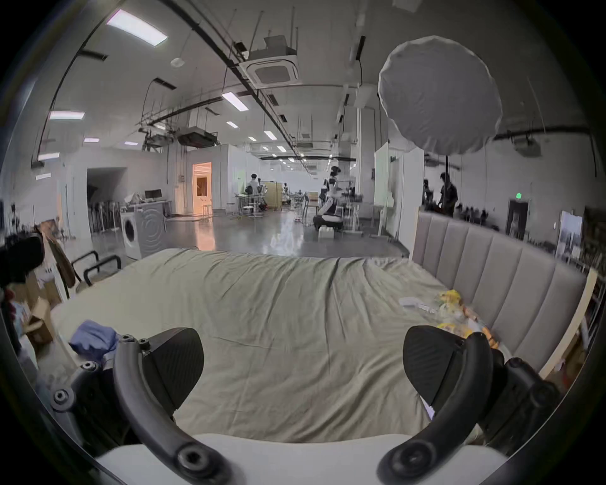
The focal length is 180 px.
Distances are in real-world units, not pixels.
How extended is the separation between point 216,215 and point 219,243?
373.2 cm

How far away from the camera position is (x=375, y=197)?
13.934ft

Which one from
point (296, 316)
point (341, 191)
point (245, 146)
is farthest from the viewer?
point (245, 146)

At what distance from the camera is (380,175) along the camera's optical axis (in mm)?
3883

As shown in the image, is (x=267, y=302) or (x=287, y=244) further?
(x=287, y=244)

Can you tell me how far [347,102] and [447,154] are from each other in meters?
6.69

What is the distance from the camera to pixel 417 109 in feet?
2.53

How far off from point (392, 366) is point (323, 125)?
336.67 inches

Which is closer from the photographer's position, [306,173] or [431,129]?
[431,129]

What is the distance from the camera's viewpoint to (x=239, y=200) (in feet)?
21.99

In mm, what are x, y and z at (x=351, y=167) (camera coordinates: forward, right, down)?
(6740, 1983, -3064)

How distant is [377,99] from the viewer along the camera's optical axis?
4.68 meters

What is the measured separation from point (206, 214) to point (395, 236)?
6.74 m

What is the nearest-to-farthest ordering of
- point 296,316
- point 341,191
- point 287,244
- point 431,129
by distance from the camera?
point 296,316
point 431,129
point 287,244
point 341,191

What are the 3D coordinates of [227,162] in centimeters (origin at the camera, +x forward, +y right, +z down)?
(637.6, -307.5, -324.1)

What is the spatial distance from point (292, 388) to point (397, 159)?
4216 mm

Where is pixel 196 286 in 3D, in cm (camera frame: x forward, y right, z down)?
(73.0, -50.2, 20.7)

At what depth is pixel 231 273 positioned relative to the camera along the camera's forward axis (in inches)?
35.09

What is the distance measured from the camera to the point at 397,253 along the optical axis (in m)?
2.76

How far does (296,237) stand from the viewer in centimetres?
371.6

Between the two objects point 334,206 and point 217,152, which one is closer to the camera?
point 334,206

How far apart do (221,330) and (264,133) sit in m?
8.08

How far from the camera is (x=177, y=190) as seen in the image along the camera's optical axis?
6126 millimetres
